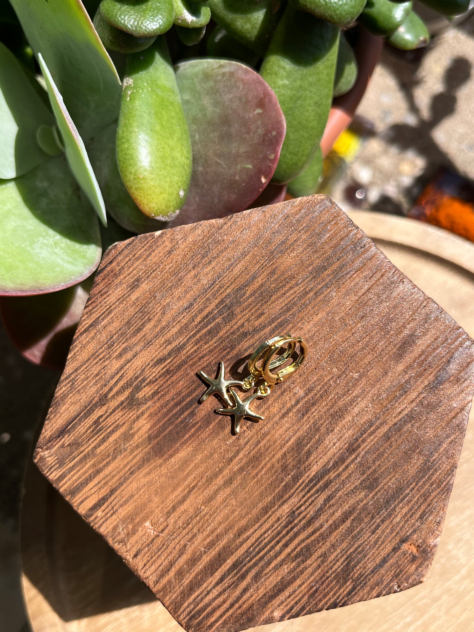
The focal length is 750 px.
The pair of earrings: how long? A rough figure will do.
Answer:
About 0.03 m
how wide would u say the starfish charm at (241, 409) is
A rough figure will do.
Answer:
About 0.01 m
